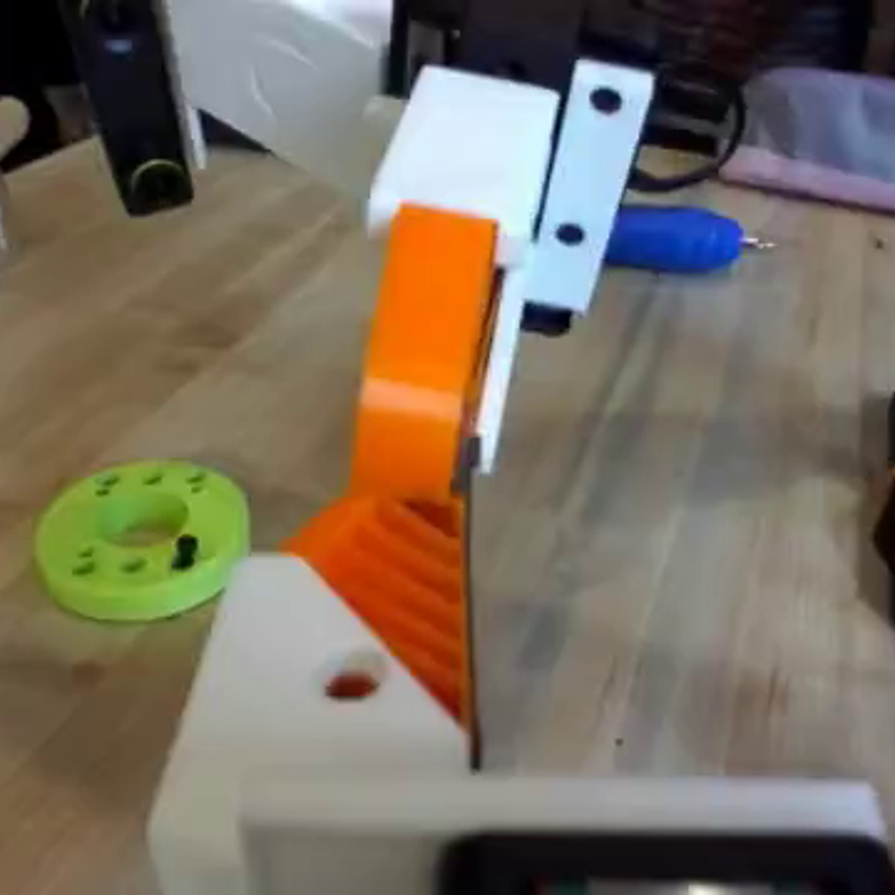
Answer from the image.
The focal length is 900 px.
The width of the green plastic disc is 8.8 cm.
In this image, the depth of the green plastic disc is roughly 40.9 cm.
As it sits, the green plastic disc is 2.5 cm tall.
